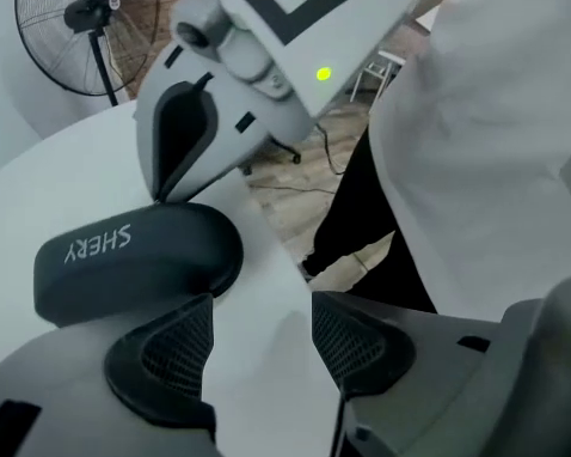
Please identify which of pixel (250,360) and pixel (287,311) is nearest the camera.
pixel (250,360)

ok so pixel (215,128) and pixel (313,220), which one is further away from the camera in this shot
pixel (313,220)

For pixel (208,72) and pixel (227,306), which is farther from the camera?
pixel (227,306)

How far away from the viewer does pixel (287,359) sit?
approx. 0.119m

